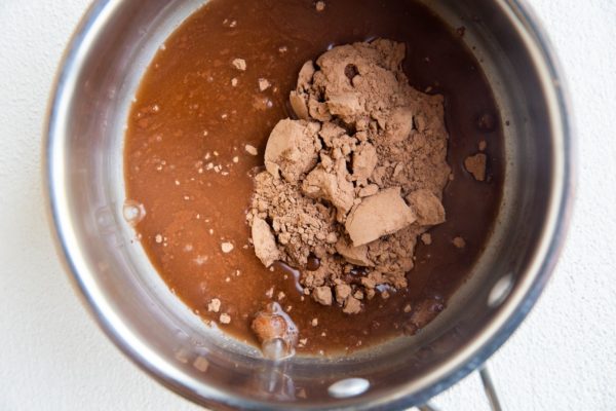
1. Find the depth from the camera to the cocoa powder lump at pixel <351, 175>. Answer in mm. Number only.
240
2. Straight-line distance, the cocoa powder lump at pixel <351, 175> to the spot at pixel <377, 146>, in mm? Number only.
12
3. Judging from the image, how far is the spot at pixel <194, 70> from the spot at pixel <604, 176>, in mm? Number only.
132
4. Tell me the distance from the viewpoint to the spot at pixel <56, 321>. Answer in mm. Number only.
254
